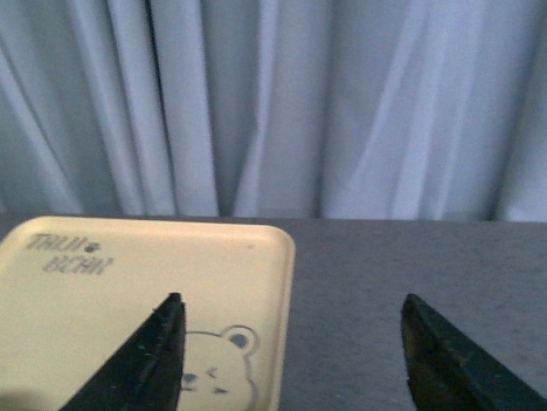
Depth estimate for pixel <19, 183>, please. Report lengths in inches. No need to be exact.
21in

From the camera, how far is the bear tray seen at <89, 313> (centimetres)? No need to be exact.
42cm

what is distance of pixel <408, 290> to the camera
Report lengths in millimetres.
426mm

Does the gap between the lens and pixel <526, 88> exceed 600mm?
no

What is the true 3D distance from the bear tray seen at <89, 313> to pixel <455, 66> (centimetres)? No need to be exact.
39cm

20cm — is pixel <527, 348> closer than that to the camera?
no

